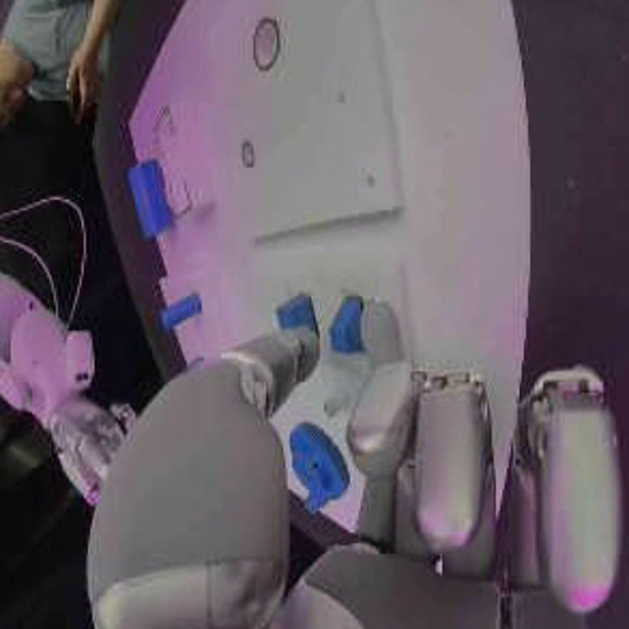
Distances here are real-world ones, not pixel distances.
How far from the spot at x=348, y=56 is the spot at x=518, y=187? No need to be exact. 77 millimetres or so.
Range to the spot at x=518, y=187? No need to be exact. It's roughly 83 millimetres from the lens.
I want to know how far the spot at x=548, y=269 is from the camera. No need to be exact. Depth: 84 millimetres.
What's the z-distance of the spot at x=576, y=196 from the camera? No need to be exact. Roughly 69 millimetres.
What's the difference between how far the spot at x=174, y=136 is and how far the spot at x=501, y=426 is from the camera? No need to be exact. About 89 millimetres further away.
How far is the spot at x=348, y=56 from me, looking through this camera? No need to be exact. Approximately 105 millimetres.
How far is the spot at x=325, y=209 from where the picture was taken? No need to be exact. That's 136 millimetres.
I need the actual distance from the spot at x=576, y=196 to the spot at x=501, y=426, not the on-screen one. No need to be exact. 85 millimetres or so.
